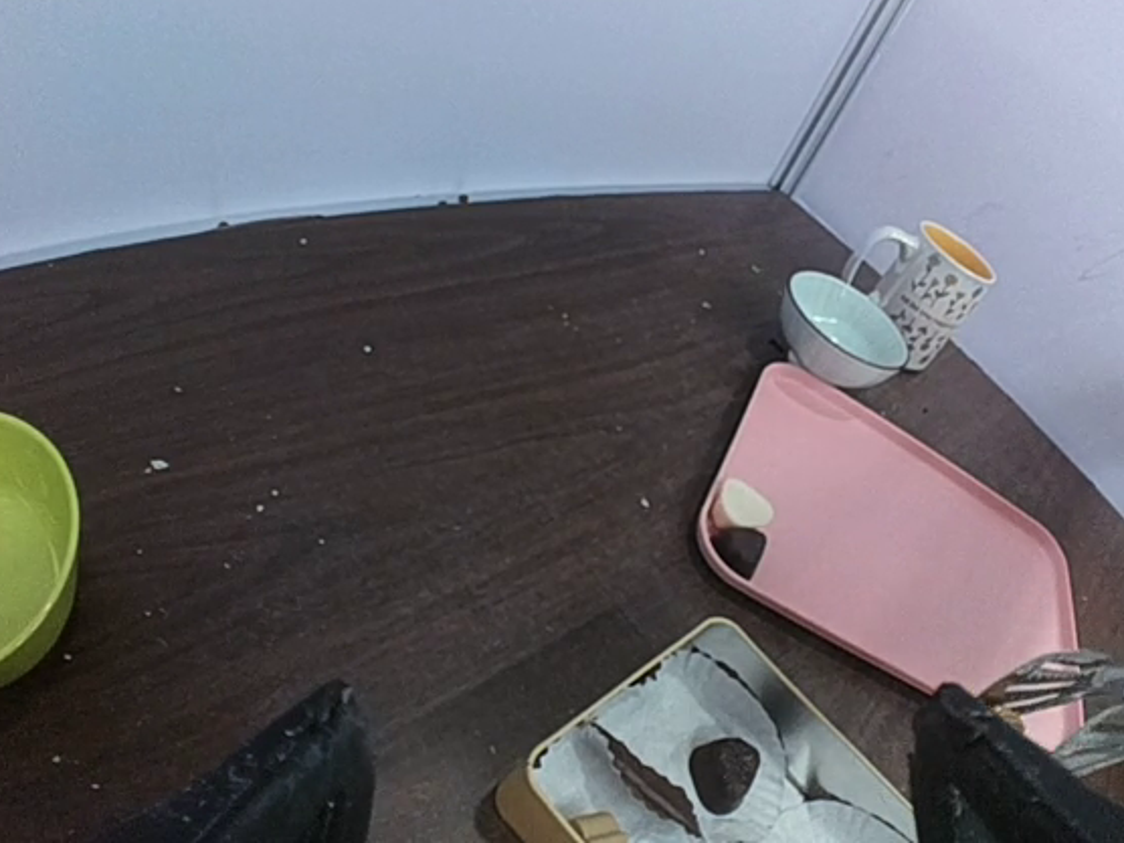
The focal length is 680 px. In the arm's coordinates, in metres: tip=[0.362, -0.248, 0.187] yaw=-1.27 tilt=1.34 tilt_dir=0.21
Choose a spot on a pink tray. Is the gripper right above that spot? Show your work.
Pink tray: pixel (894, 558)
Where the gripper would land: below the picture
Error right in the picture ≈ 0.245 m
Error up in the picture ≈ 0.211 m
Picture right, in the arm's axes = (cos(yaw), sin(yaw)) = (cos(-1.27), sin(-1.27)) = (0.296, -0.955)
Picture up, in the arm's axes = (-sin(yaw), cos(yaw)) = (0.955, 0.296)
Move = error right × picture right + error up × picture up = 0.245 × (0.296, -0.955) + 0.211 × (0.955, 0.296) = (0.274, -0.172) m
Goal = tip + move = (0.362, -0.248) + (0.274, -0.172) = (0.636, -0.420) m
Distance to move = √(0.274² + (-0.172)²) = 0.324 m
Lined up (within 0.02 m)? 0.324 ≥ 0.02, so no
